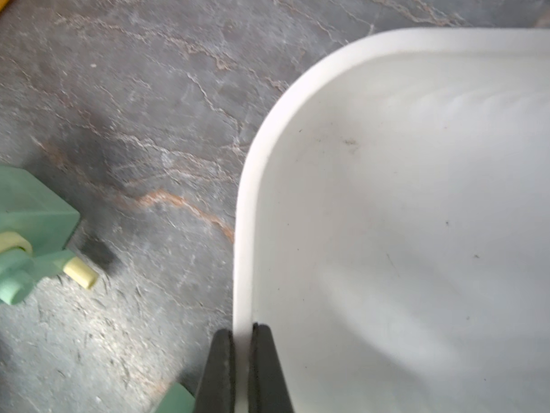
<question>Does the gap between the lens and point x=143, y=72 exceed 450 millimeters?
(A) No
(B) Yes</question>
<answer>(A)</answer>
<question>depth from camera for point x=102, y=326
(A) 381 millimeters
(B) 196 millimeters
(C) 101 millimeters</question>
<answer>(B)</answer>
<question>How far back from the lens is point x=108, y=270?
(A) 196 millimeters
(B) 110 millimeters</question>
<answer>(A)</answer>
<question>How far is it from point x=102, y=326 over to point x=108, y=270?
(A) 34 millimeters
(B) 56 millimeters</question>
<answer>(A)</answer>
